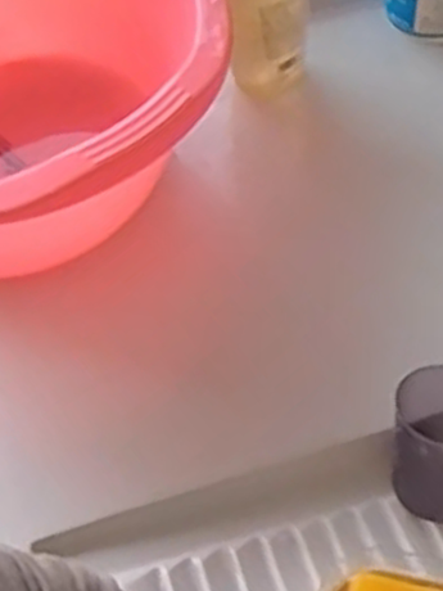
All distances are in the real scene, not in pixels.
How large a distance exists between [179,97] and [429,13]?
1.197 ft

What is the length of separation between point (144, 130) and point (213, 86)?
0.072 m

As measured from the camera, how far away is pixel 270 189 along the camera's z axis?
0.826 metres

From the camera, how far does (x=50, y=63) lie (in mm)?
789

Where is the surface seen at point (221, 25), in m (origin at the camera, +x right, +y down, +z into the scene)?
(0.000, -0.192, 0.607)

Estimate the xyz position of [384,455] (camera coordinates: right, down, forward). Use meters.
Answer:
(0.107, 0.104, 0.602)

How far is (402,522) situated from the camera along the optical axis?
0.593m

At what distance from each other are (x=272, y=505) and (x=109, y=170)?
0.246 m

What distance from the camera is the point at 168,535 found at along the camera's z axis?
585 millimetres

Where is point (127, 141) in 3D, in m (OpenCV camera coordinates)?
(-0.057, -0.094, 0.528)

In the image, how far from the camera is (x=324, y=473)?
0.601 m

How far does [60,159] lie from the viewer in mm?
527

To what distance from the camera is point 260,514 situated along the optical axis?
0.595 m

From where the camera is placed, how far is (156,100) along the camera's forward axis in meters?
0.542

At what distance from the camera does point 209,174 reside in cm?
80.1
